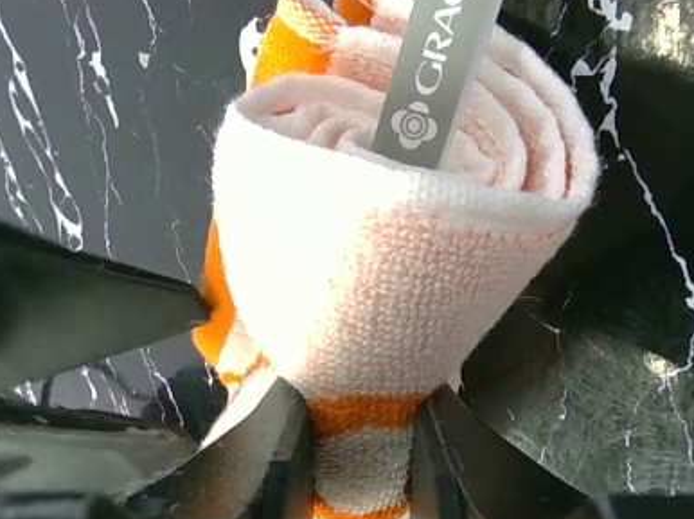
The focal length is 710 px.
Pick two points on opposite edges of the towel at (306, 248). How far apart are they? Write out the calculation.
Actual span ≈ 5.0 cm
Edges: (214, 195), (474, 345)
Span in the image = √((474 - 214)² + (345 - 195)²) = 300 px
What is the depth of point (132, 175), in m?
0.26
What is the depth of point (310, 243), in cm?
10.4
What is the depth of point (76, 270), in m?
0.19
